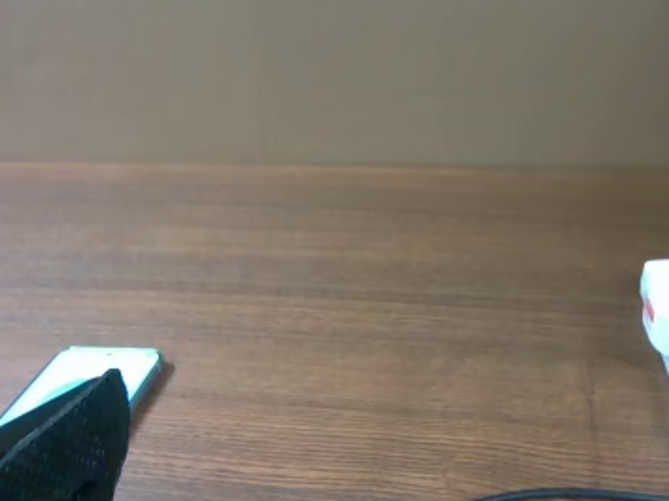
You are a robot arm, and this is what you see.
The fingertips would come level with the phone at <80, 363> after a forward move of 21.8 centimeters.
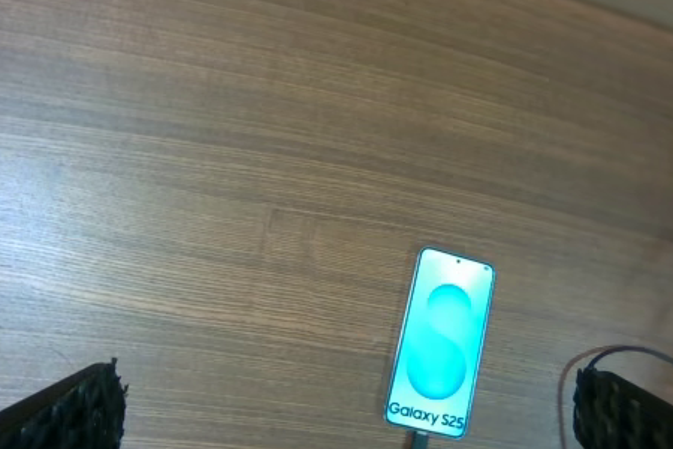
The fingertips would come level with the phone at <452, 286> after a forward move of 27.7 centimeters.
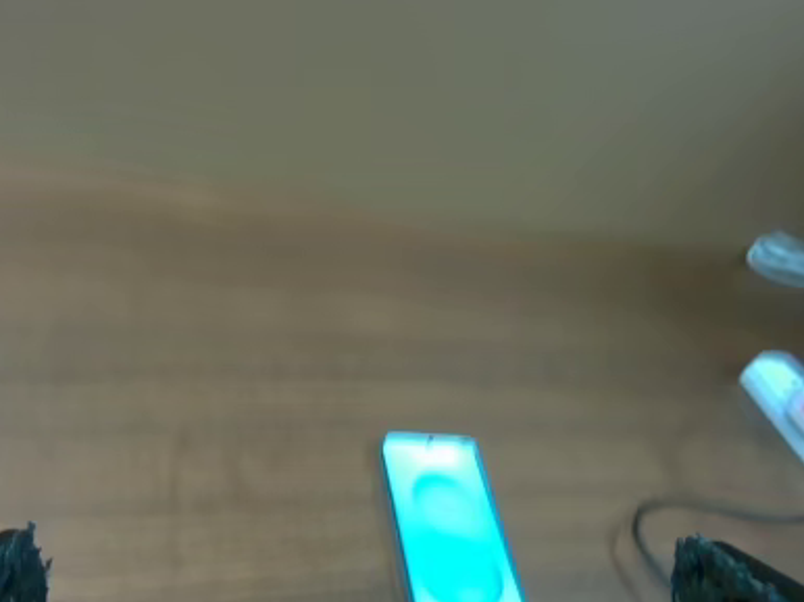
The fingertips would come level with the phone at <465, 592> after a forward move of 20.7 centimeters.
